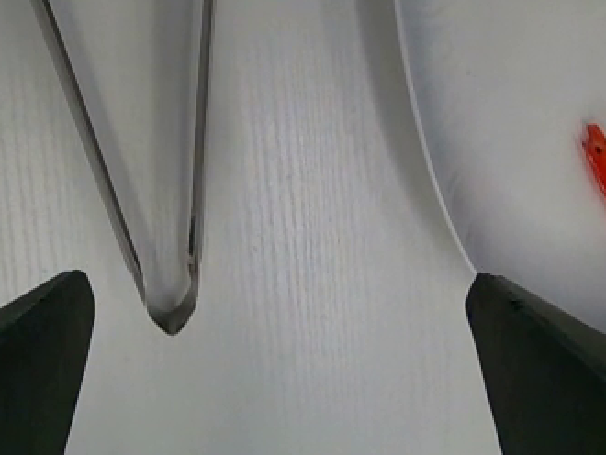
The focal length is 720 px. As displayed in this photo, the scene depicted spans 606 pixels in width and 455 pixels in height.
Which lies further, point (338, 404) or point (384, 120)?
point (338, 404)

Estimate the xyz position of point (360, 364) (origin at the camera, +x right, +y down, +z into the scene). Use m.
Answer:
(0.027, 0.065, 0.344)

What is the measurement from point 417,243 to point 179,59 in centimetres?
13.6

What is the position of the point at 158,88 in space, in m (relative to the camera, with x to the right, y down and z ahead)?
(-0.060, -0.058, 0.295)

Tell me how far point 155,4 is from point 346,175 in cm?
10.9

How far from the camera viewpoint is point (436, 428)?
360mm

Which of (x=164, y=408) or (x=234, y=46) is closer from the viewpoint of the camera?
(x=234, y=46)

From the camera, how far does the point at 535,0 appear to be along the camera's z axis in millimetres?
310

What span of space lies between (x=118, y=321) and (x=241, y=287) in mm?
56

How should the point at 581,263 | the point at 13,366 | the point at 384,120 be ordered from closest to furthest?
1. the point at 13,366
2. the point at 384,120
3. the point at 581,263

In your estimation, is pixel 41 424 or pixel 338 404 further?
pixel 338 404

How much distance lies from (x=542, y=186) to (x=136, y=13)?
0.196 meters

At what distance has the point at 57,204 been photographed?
298 millimetres

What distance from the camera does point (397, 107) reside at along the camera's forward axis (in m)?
0.316

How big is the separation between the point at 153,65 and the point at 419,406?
205 mm

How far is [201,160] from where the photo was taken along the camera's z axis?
1.002ft

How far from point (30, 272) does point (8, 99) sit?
73 mm

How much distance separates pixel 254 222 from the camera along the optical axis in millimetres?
317

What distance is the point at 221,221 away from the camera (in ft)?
1.028

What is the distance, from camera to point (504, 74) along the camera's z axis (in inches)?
12.40

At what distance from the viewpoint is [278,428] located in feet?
1.126

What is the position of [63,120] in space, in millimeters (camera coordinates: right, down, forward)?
(-98, -44, 290)

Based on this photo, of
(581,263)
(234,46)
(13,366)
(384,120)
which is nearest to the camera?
(13,366)
